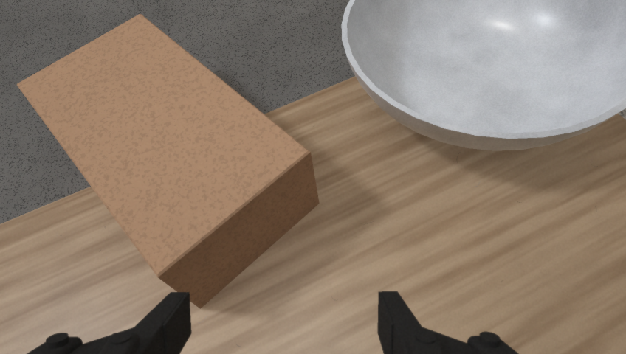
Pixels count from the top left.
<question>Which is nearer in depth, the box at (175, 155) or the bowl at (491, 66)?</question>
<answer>box</answer>
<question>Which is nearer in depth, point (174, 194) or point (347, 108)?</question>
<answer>point (174, 194)</answer>
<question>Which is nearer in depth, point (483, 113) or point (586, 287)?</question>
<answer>point (586, 287)</answer>
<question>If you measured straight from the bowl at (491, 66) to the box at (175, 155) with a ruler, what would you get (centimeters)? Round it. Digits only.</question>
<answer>19</answer>
